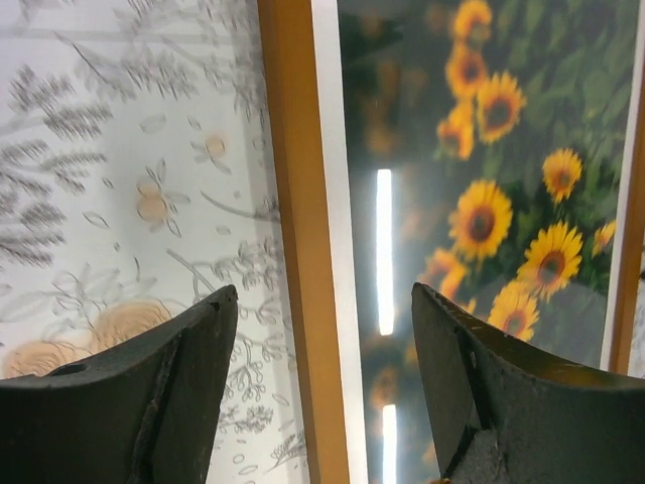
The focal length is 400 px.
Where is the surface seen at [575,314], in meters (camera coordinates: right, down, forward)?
(0.219, 0.063, 0.347)

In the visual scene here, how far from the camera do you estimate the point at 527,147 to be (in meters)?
0.279

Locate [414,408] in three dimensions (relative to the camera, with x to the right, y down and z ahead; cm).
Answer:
(6.1, 11.8, 28.0)

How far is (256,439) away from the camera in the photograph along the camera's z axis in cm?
23.5

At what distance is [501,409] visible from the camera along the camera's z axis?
0.073 meters

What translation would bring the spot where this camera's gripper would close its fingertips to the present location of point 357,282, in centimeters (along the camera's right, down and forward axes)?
(1.9, 0.4, 9.1)

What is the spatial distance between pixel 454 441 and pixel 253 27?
0.630 ft

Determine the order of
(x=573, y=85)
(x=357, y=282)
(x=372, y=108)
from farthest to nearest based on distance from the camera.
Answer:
(x=573, y=85) > (x=357, y=282) > (x=372, y=108)

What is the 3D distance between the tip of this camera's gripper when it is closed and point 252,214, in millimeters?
78

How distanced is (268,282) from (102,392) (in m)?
0.159

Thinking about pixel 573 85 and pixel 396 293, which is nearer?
pixel 396 293

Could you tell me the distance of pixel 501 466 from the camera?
74mm

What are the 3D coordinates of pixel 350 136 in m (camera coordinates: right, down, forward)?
(0.012, -0.058, 0.214)

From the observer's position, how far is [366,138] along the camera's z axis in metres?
0.219

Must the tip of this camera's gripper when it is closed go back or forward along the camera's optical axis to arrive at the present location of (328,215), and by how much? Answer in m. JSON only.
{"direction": "forward", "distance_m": 0.065}

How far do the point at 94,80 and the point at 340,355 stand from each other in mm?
187

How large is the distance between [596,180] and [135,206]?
34.3cm

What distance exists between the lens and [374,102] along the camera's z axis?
0.216 metres

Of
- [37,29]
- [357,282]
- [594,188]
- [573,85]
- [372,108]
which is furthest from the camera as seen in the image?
[594,188]

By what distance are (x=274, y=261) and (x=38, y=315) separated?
11.1 centimetres

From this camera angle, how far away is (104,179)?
0.174 meters

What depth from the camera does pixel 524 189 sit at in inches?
11.22

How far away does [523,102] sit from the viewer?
26.9 centimetres

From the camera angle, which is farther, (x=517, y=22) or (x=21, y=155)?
(x=517, y=22)

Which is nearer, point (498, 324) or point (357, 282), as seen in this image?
point (357, 282)

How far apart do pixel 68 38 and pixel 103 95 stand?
0.077 ft

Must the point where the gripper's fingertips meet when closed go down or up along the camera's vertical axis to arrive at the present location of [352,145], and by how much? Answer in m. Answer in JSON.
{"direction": "up", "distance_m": 0.073}
